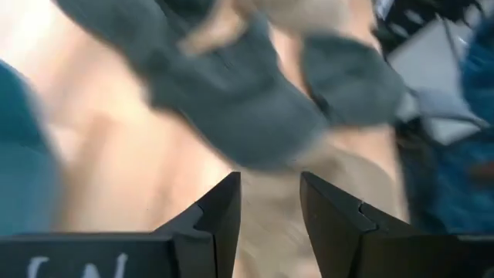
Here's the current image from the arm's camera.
[request] left/right distance from the fingertips to the grey hat at (227,88)
(in meters)
[reply] 0.036 m left
[request] you need to point at the grey hat at (227,88) - up or down in your camera picture?
[reply] Up
[request] How far does the hand have to reach forward to get level with the grey hat at (227,88), in meters?
[reply] About 0.196 m
